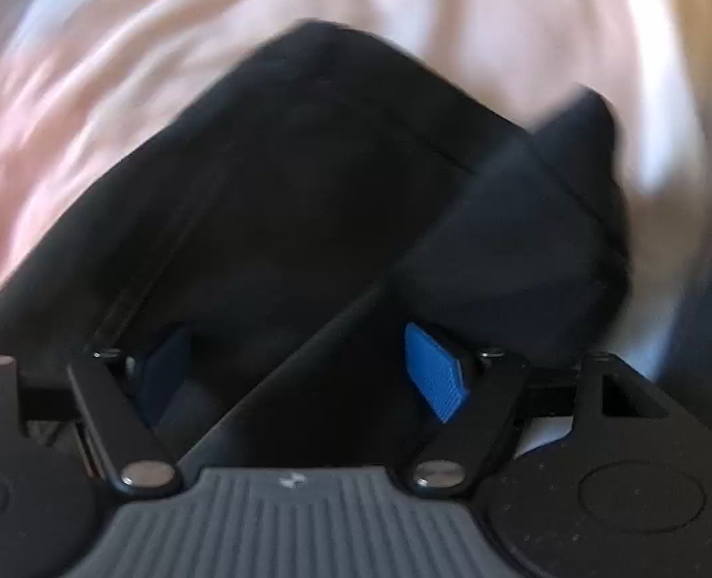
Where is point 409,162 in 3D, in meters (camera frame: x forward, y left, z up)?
(0.158, -0.018, 0.041)

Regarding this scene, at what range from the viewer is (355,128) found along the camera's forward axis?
0.516 ft

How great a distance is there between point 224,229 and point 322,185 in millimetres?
35

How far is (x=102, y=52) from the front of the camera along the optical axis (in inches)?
6.70

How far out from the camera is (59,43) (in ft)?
0.573

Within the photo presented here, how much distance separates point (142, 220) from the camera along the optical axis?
0.157 m

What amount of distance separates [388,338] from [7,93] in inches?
7.84

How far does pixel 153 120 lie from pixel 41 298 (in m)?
0.079

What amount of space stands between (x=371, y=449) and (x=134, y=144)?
0.431 feet

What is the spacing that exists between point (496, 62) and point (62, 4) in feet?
0.645

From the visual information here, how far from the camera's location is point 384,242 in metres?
0.156

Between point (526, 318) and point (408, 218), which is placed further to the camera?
point (408, 218)

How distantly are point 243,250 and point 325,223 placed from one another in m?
0.028

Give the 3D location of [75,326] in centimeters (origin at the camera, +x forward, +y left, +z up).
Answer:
(15.8, 9.9, -1.6)

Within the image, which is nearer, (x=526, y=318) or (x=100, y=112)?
(x=526, y=318)

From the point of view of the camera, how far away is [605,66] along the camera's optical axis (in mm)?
146

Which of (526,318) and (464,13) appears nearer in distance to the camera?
(526,318)

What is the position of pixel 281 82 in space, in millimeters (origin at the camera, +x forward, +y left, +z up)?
(158, 25, 70)

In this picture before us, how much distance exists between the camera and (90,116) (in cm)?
16.7

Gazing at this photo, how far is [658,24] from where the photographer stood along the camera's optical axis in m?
0.144

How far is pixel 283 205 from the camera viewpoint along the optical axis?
157mm
